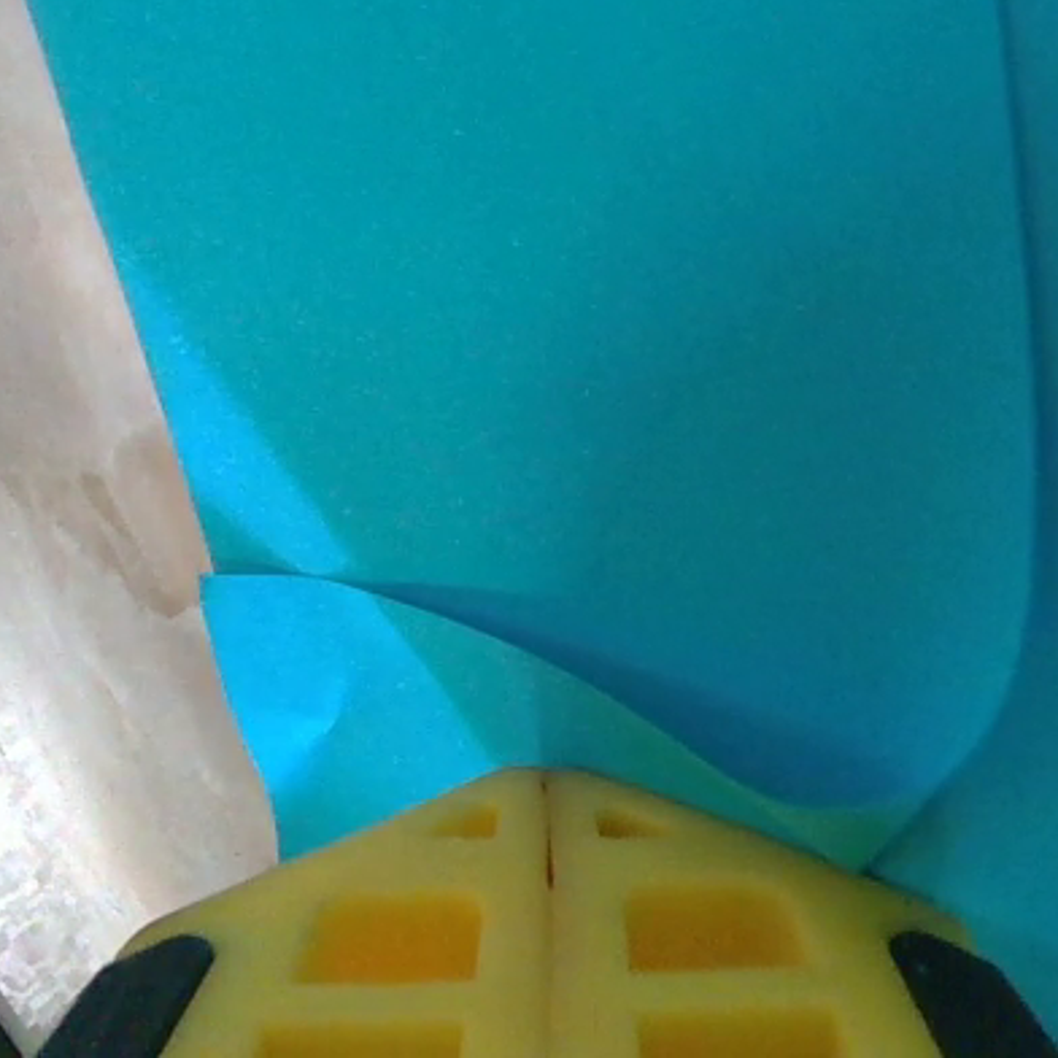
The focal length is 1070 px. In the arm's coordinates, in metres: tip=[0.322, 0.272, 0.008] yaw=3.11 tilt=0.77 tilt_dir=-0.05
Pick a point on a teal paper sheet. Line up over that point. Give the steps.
Teal paper sheet: pixel (578, 152)
Where the gripper would land: (564, 813)
Error right in the picture ≈ 0.001 m
Error up in the picture ≈ 0.058 m
Picture right, in the arm's axes = (cos(yaw), sin(yaw)) = (cos(3.11), sin(3.11)) = (-1.000, 0.032)
Picture up, in the arm's axes = (-sin(yaw), cos(yaw)) = (-0.032, -1.000)
Move = error right × picture right + error up × picture up = 0.001 × (-1.000, 0.032) + 0.058 × (-0.032, -1.000) = (-0.003, -0.058) m
New position = tip + move = (0.322, 0.272) + (-0.003, -0.058) = (0.319, 0.214) m
Length of the move = √((-0.003)² + (-0.058)²) = 0.058 m
Lined up before moving (within 0.02 m)? 0.058 ≥ 0.02, so no
